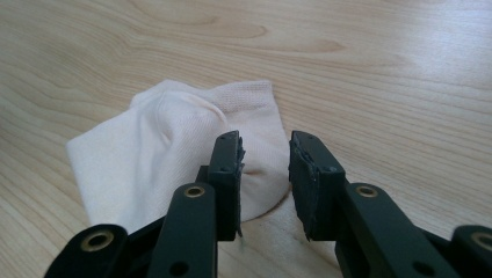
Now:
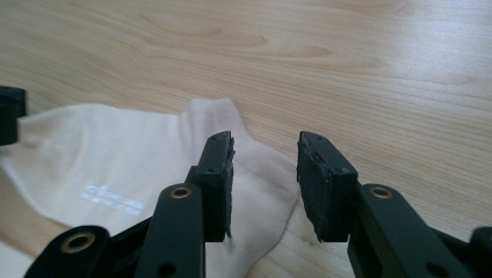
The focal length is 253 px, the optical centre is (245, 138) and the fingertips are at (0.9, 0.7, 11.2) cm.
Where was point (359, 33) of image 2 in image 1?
[377, 23]
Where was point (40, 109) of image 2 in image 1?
[11, 106]
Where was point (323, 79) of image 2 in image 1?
[333, 80]
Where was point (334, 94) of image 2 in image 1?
[346, 99]
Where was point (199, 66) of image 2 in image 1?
[189, 60]
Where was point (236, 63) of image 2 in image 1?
[231, 57]
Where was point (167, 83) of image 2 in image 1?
[152, 81]
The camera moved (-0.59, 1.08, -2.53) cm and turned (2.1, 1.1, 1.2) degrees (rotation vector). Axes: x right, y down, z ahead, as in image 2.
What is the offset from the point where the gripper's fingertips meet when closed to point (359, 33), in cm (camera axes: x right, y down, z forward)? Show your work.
Same point in image 1: (377, 23)
Lens distortion: small
Without the rotation = (377, 23) rotated by (-2.1, -1.1, -1.2) degrees = (367, 32)
Shift in x = 367 − 359 = 8 px, too small to triangulate
Estimated depth ≈ 18.2 cm
Right of the camera = (x − centre x) × depth / focal length = (359 − 245) × 18.2 / 253 = 8.2 cm
Down from the camera = (y − centre y) × depth / focal length = (33 − 138) × 18.2 / 253 = -7.6 cm
From the fingertips = (right, down, depth) − fingertips = (8.2, -7.6, 18.2) − (0.9, 0.7, 11.2) = (7.3, -8.3, 7.0) cm
Between the fingers? no
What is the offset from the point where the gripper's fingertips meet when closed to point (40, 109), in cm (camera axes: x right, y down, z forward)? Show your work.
Same point in image 1: (11, 106)
Lens distortion: small
Without the rotation = (11, 106) rotated by (-2.1, -1.1, -1.2) degrees = (2, 120)
Shift in x = 2 − 40 = -38 px
Pixels from centre = 2 − 245 = -243 px
Depth = (focal length × move right − pixels from centre × move ahead) / shift = (253 × (-0.59) − (-243) × (-2.53)) / (-38) = (-149.27 − 614.79) / (-38) = -764.06 / (-38) = 20.1 cm
Right of the camera ≈ -16.5 cm
Down from the camera ≈ -2.4 cm
From the fingertips = (right, down, depth) − fingertips = (-16.5, -2.4, 20.1) − (0.9, 0.7, 11.2) = (-17.4, -3.1, 8.9) cm
Between the fingers? no
